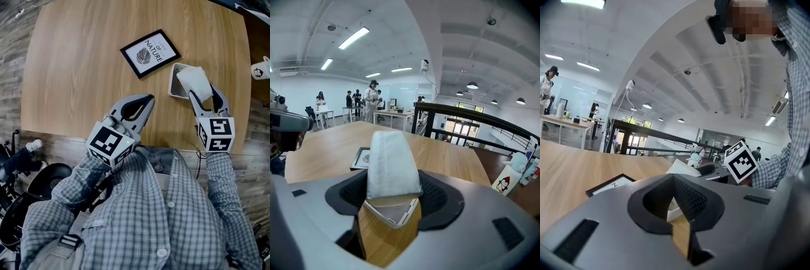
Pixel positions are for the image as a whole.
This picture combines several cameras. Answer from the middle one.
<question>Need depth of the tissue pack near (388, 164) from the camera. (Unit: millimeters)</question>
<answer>Roughly 83 millimeters.</answer>
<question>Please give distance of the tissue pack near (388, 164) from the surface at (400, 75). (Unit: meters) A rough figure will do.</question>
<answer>Roughly 6.09 meters.</answer>
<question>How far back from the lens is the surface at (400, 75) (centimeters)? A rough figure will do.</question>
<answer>Roughly 464 centimeters.</answer>
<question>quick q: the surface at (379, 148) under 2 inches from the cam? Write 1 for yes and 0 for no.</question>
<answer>0</answer>
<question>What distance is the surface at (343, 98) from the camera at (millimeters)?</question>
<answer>Roughly 4016 millimeters.</answer>
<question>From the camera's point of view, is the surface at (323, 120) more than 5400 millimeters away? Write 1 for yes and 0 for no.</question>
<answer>0</answer>
